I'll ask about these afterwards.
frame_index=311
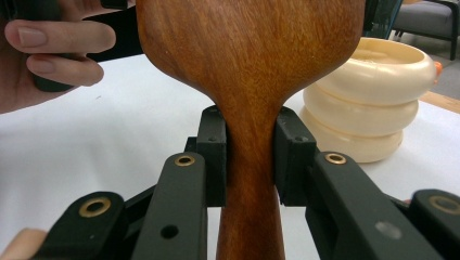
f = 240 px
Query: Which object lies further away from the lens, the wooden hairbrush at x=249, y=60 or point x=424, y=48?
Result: point x=424, y=48
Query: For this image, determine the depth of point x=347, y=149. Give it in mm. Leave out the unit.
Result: 219
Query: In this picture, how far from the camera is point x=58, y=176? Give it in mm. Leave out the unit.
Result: 223
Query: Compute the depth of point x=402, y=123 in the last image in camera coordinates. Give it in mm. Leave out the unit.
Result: 205
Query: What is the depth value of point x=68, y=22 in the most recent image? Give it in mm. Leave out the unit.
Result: 140
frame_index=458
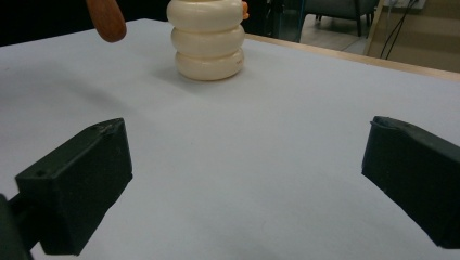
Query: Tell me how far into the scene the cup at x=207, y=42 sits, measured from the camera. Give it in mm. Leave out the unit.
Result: 297
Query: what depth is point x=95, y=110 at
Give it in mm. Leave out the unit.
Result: 277
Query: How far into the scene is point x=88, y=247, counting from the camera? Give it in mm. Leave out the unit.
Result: 145
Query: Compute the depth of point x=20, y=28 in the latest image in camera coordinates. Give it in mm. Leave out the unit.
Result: 664
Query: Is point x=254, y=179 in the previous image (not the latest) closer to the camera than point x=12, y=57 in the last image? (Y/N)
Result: Y
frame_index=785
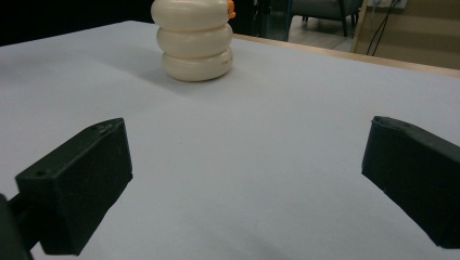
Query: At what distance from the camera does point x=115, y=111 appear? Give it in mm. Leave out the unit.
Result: 267
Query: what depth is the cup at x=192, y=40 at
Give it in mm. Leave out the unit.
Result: 290
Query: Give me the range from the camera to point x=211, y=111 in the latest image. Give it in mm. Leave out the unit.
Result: 262
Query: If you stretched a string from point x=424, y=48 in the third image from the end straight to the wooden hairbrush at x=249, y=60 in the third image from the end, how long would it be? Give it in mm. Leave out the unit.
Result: 3737
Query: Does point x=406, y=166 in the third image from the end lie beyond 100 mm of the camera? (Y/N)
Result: Y
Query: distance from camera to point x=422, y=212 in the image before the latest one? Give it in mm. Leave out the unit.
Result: 71
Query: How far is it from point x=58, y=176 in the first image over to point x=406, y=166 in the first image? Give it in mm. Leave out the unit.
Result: 337
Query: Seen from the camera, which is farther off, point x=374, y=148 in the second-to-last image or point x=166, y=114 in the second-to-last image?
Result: point x=166, y=114 in the second-to-last image
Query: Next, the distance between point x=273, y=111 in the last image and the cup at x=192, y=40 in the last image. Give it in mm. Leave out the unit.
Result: 134
